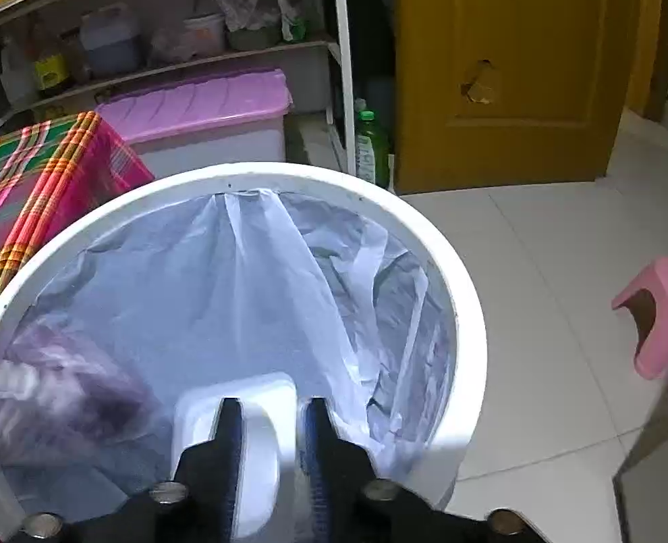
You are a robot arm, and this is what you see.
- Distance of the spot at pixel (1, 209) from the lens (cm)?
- 26.0 cm
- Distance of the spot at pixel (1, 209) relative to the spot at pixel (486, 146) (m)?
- 1.111 m
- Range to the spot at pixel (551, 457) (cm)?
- 60.9 cm
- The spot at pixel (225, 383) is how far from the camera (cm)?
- 28.5 cm
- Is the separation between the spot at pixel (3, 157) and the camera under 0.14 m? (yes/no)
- no
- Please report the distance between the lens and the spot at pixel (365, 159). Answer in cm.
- 103.0 cm
